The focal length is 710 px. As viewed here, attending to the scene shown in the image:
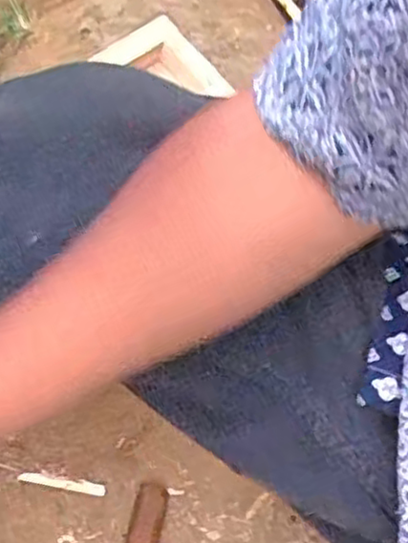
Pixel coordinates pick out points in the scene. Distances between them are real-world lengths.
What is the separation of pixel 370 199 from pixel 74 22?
0.61 m

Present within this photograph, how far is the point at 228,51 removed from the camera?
0.85m

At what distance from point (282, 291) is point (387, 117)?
0.10 metres

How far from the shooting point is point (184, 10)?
0.91 metres

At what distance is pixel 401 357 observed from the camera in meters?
0.35

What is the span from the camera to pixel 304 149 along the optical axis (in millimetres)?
316

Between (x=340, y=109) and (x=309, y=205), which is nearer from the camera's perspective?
(x=340, y=109)

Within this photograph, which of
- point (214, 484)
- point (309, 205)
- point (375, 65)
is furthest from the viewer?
point (214, 484)

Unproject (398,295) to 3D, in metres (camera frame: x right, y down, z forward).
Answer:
(0.098, 0.013, 0.370)

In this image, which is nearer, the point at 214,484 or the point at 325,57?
the point at 325,57

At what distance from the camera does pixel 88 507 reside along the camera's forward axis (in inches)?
23.15

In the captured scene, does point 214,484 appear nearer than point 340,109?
No

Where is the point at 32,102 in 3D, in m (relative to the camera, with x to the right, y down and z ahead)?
(-0.104, -0.101, 0.432)

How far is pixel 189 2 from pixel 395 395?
0.72 meters

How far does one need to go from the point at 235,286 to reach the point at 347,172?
7.7 cm

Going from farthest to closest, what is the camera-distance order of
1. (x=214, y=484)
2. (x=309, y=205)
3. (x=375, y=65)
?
(x=214, y=484), (x=309, y=205), (x=375, y=65)

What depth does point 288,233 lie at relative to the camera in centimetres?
34.7

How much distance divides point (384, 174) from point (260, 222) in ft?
0.20

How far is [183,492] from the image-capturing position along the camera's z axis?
607 mm

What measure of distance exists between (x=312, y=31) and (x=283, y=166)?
5.8cm

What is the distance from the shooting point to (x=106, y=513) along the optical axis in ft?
1.92

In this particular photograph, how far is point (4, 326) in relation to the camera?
1.105 feet

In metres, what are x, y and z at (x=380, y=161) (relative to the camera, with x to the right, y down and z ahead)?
(0.072, -0.044, 0.303)
